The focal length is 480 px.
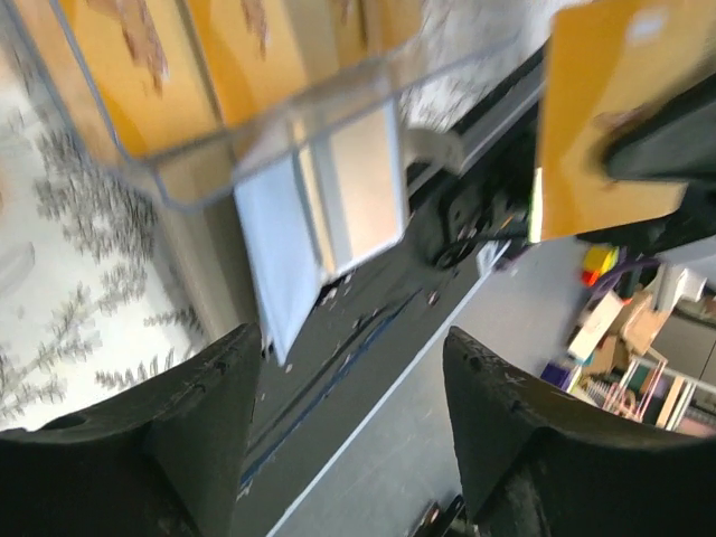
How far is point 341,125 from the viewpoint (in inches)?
9.37

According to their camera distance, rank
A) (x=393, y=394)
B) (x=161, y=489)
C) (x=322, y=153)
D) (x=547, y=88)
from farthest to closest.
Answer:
(x=393, y=394) > (x=322, y=153) > (x=547, y=88) > (x=161, y=489)

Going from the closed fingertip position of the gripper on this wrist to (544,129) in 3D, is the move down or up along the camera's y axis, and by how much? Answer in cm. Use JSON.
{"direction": "up", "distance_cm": 6.5}

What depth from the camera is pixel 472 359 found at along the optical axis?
110mm

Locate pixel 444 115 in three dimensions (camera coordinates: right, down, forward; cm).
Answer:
(5.7, -10.1, 32.0)

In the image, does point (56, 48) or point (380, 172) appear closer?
point (56, 48)

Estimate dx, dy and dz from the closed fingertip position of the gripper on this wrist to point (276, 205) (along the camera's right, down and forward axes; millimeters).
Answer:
(-33, -48, 64)

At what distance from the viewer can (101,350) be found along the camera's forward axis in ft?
0.64

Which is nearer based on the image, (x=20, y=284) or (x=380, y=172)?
(x=20, y=284)

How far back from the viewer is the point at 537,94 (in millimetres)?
401

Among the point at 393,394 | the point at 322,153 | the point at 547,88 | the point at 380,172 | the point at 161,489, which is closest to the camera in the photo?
the point at 161,489

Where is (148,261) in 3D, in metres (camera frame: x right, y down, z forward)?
(-0.087, -0.003, 0.198)

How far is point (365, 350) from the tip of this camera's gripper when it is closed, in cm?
18.5

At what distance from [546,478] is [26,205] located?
174mm

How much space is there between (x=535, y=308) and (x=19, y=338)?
52.2 cm

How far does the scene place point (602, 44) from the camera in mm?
135

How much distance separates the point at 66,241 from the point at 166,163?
1.81 inches

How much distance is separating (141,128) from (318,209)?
4.04 inches

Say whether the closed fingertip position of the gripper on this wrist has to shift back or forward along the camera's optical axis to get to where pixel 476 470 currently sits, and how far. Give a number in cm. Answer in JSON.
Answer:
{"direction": "back", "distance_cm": 4.5}

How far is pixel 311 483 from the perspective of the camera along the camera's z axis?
1.093 ft

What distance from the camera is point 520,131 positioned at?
1.273 feet

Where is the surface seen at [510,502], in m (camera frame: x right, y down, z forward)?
(0.026, 0.040, 0.082)

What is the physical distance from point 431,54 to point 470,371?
238 mm

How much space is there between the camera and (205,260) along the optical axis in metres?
0.20

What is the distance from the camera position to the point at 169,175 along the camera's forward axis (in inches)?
6.68

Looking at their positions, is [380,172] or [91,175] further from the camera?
[380,172]
